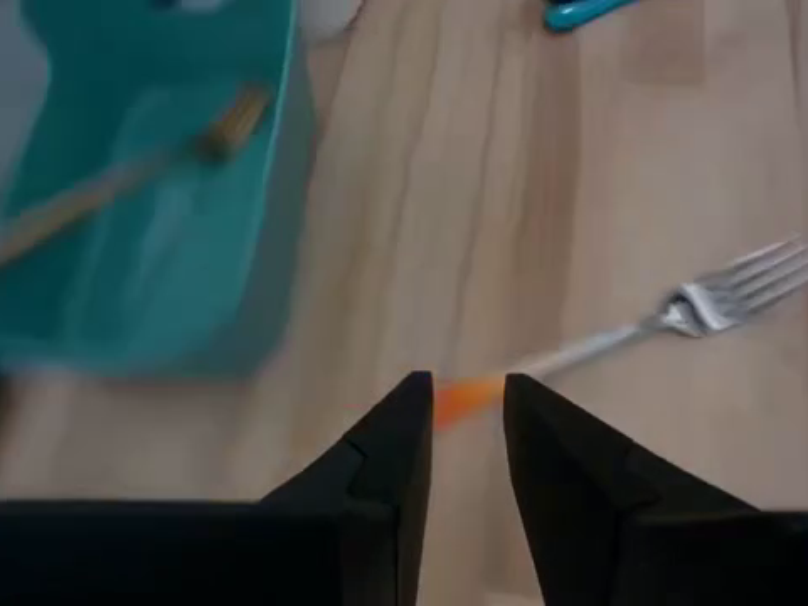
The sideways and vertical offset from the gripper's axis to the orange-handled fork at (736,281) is 13.5 cm right and 2.0 cm down.
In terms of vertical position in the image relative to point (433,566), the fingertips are further up.
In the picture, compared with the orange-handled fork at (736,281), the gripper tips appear lower.
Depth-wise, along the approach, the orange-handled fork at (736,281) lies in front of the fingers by 14.9 cm.
